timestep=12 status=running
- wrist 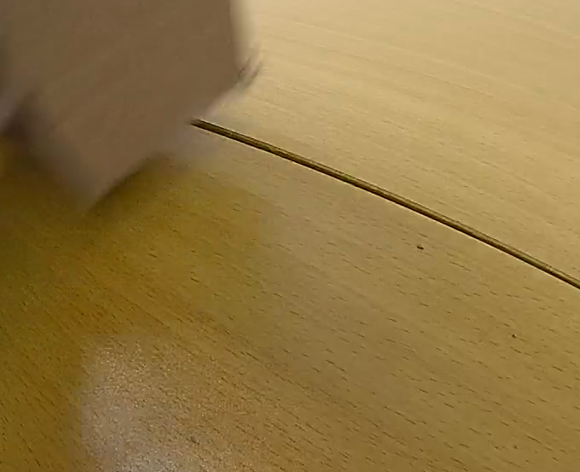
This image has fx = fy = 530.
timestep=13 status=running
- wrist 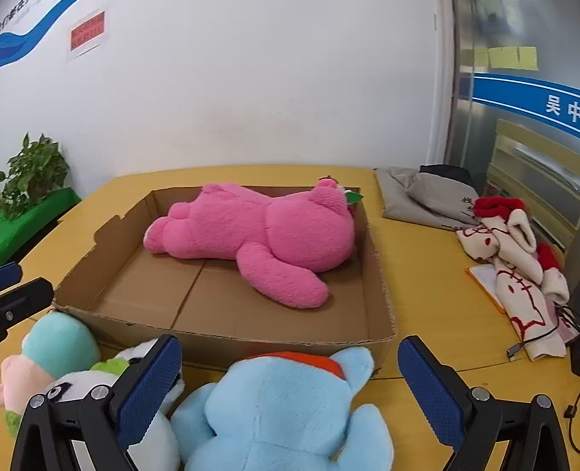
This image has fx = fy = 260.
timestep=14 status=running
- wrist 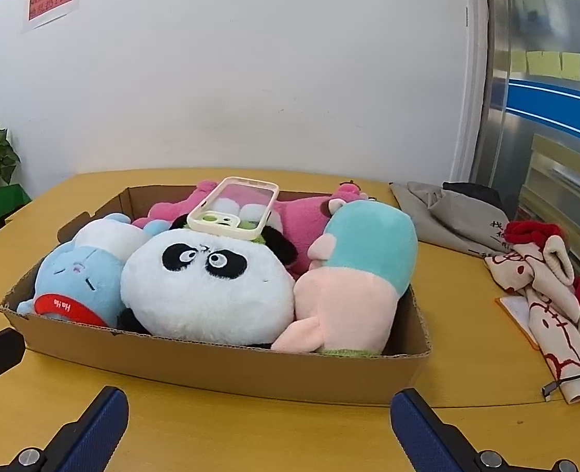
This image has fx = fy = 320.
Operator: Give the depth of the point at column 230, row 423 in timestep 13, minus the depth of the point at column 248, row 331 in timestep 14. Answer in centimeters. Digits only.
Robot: -8.4
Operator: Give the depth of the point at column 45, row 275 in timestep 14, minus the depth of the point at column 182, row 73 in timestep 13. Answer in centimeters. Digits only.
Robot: -50.1
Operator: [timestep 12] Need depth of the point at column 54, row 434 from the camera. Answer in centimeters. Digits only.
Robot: 13.0
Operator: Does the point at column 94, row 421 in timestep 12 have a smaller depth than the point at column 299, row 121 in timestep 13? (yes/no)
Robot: Yes.
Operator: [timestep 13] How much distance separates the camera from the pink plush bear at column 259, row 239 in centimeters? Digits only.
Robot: 37.6
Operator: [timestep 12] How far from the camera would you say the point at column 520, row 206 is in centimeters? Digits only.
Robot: 17.5
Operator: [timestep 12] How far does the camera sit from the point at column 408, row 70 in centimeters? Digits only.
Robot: 25.7
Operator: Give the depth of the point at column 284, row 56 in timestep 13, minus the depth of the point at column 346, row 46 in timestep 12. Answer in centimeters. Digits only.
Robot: 44.0
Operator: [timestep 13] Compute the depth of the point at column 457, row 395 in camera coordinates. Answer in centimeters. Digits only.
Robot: 5.8
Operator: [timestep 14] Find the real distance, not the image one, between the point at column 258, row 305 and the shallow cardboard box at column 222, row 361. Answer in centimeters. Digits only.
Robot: 5.3
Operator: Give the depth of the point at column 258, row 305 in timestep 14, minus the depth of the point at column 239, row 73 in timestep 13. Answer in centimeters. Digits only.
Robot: -51.6
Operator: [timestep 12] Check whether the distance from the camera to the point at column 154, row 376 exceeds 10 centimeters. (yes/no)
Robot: Yes.
